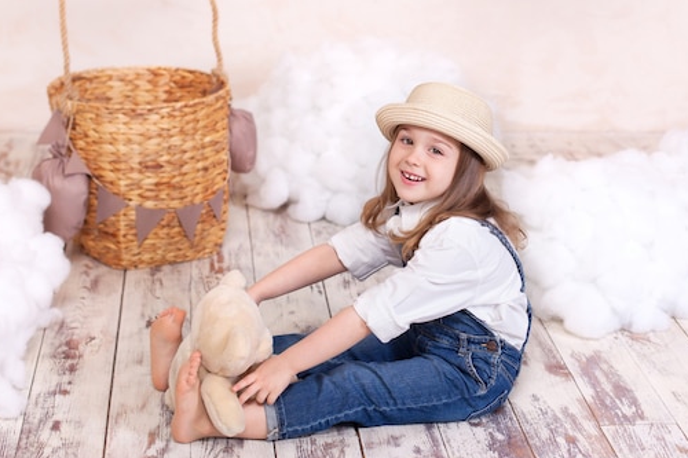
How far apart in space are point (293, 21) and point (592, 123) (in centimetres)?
101

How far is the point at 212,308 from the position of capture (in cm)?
152

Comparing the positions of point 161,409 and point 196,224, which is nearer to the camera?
point 161,409

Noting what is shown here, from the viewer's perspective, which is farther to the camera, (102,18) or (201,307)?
(102,18)

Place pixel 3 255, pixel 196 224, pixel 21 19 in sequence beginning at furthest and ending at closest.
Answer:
pixel 21 19
pixel 196 224
pixel 3 255

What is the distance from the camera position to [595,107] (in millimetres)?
3114

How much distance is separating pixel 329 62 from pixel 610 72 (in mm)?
1045

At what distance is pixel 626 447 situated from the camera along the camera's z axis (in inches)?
61.7

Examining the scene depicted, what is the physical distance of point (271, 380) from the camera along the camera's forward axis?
152cm

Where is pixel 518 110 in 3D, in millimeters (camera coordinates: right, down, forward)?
(546, -371, 3080)

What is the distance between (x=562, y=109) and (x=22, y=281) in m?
1.89

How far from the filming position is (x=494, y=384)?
1.61 metres

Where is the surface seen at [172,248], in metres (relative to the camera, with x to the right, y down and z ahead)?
(-0.37, 0.04, 2.12)

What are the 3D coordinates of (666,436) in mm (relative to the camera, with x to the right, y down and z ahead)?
(522, 336, 1599)

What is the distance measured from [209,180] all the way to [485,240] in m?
0.74

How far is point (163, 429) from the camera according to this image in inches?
61.6

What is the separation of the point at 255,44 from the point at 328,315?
3.94 feet

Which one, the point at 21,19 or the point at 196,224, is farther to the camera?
the point at 21,19

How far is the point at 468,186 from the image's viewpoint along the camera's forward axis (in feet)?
5.33

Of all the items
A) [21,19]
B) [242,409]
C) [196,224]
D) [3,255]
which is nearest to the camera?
[242,409]

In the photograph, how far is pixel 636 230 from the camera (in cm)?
198

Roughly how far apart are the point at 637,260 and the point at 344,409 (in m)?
0.74

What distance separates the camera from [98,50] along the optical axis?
9.27 feet
